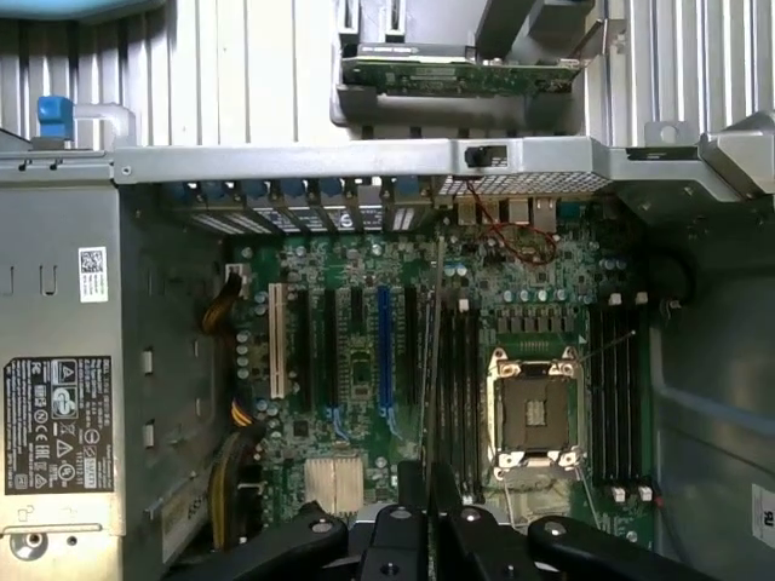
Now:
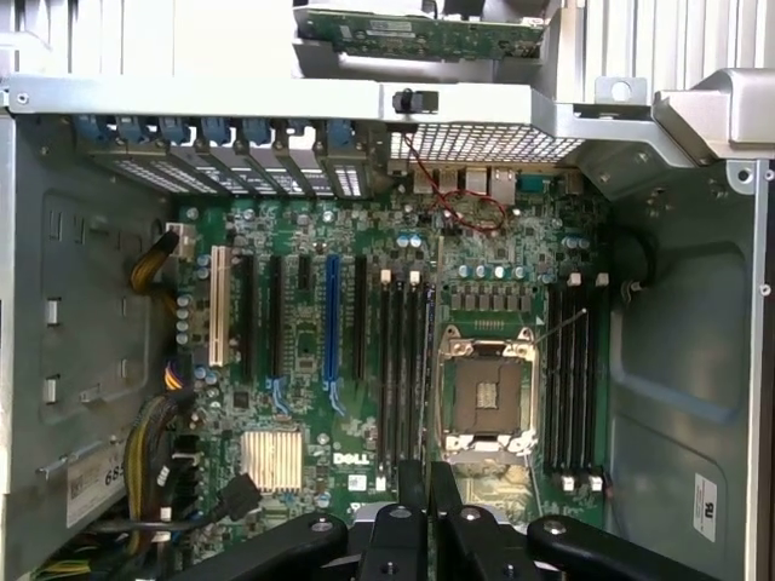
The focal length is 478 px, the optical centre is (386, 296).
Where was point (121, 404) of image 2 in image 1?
[197, 441]
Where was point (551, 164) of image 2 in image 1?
[590, 192]
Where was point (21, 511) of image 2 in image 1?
[131, 550]
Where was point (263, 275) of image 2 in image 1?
[317, 308]
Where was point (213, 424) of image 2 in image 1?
[275, 453]
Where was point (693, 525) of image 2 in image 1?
[752, 533]
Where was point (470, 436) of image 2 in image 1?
[521, 453]
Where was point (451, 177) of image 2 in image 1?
[493, 208]
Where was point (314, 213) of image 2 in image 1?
[362, 247]
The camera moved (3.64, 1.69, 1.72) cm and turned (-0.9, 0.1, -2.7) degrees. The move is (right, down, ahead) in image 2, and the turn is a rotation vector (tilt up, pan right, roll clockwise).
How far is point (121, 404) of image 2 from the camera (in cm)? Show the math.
Match in image 1: (197, 441)
Lens distortion: small
With the camera's turn undone = (197, 441) rotated by (0.9, -0.1, 2.7) degrees = (190, 424)
Parallax in x = 190 - 121 = 69 px
Pixels from centre = 190 - 386 = -196 px
Depth = (focal length * move right - pixels from centre * move ahead) / parallax = (478 * 3.64 - (-196) * 1.72) / 69 = (1739.92 - (-337.12)) / 69 = 2077.04 / 69 = 30.1 cm
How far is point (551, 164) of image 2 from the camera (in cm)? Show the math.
Match in image 1: (590, 192)
Lens distortion: small
With the camera's turn undone = (590, 192) rotated by (0.9, -0.1, 2.7) degrees = (595, 194)
Parallax in x = 595 - 551 = 44 px
Pixels from centre = 595 - 386 = 209 px
Depth = (focal length * move right - pixels from centre * move ahead) / parallax = (478 * 3.64 - 209 * 1.72) / 44 = (1739.92 - 359.48) / 44 = 1380.44 / 44 = 31.4 cm
